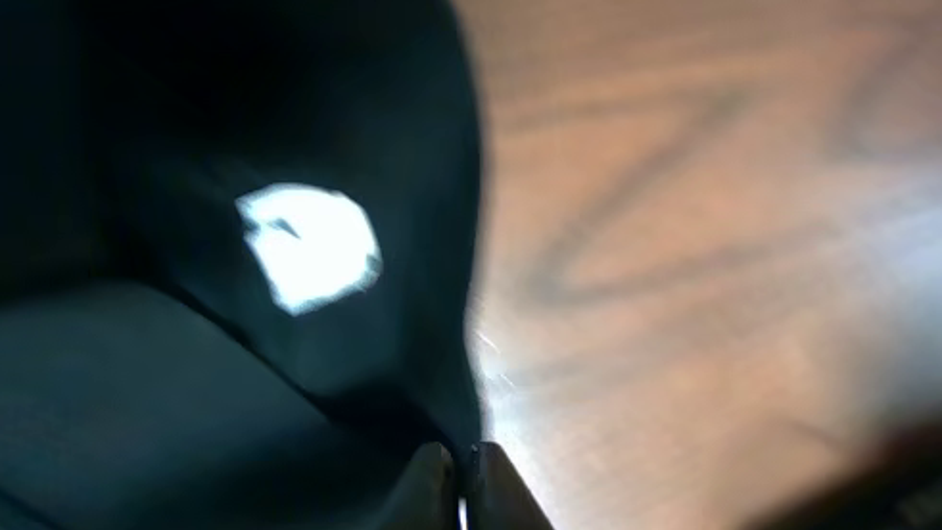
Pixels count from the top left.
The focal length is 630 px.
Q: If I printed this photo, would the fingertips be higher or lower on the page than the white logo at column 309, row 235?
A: lower
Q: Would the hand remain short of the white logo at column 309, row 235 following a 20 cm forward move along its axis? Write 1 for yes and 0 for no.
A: 0
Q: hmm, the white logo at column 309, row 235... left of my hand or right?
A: left
